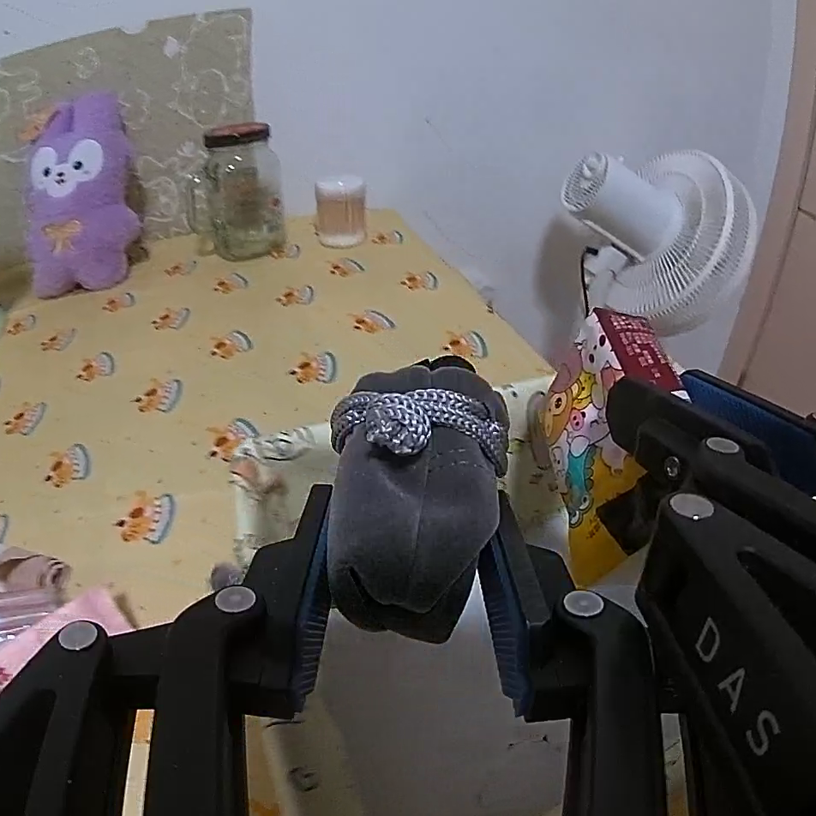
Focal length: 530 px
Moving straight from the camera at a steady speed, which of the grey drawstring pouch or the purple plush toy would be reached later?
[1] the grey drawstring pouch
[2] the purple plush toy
2
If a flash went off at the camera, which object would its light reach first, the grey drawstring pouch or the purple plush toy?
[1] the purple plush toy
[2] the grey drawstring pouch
2
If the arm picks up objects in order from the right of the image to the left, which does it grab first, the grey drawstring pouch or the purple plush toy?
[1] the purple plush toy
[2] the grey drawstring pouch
2
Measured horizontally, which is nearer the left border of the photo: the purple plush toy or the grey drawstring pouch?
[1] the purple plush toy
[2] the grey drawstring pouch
1
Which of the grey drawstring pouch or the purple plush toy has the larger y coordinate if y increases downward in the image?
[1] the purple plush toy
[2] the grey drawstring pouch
2
